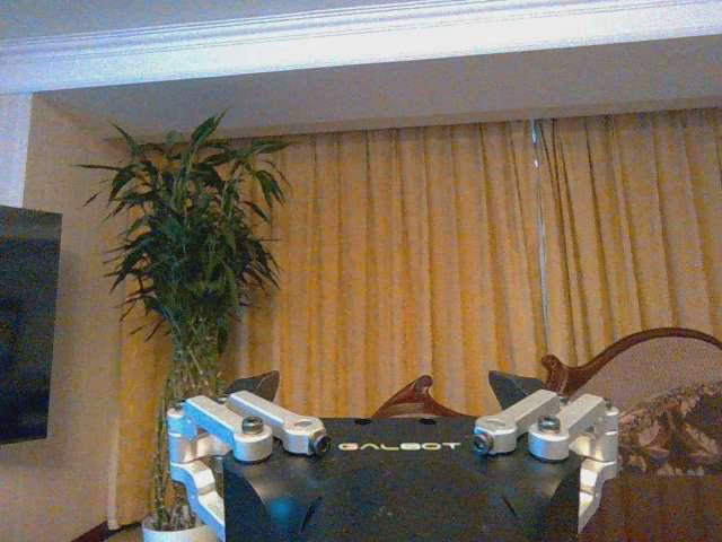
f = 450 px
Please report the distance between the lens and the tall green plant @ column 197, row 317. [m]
1.960 m.
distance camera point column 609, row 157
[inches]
102.5 in.
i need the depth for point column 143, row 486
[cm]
254.3 cm.
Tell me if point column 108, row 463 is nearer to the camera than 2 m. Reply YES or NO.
NO.
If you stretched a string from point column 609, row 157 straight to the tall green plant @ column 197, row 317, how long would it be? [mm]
2448 mm.
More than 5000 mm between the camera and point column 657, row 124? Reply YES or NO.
NO.
